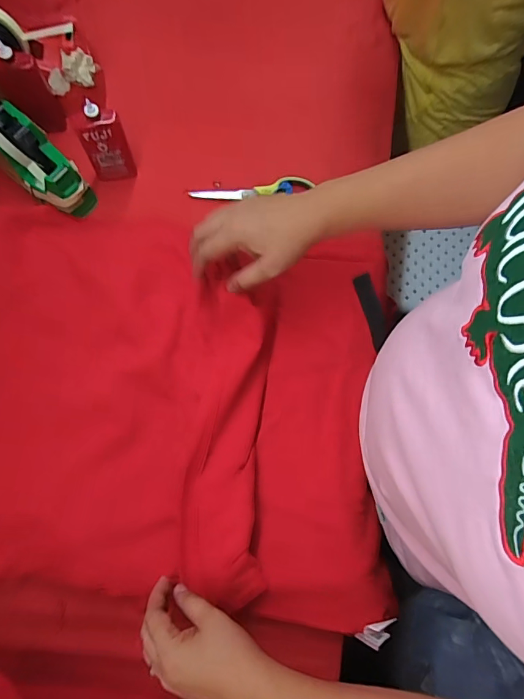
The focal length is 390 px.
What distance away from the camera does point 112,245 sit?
0.549 metres

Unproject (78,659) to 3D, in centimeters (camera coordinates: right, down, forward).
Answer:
(-22.1, 37.4, 43.0)

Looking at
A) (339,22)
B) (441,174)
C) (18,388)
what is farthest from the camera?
(339,22)

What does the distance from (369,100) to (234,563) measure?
2.350ft

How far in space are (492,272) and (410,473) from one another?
149 mm

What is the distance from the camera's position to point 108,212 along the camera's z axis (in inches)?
23.52

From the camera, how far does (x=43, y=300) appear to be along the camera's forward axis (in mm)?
516

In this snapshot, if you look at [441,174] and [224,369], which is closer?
[441,174]

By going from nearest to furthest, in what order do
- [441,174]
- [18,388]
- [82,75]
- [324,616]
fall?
[441,174]
[324,616]
[18,388]
[82,75]

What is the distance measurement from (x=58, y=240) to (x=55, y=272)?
0.048m

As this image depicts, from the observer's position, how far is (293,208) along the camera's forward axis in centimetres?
42.9

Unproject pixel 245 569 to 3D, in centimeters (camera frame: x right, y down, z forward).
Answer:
(-2.0, 26.1, 43.7)

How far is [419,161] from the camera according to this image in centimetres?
40.2

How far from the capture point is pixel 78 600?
1.489ft

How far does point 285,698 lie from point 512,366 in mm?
317

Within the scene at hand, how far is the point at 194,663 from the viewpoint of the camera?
0.324 metres

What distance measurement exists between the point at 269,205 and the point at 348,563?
434 millimetres

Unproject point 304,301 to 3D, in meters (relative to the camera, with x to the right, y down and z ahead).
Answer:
(0.059, -0.062, 0.561)

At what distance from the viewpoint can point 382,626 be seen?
44.2cm

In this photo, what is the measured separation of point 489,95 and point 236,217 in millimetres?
591

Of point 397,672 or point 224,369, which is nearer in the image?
point 224,369

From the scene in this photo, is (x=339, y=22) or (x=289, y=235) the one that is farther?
(x=339, y=22)

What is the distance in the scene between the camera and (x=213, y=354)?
0.510 meters
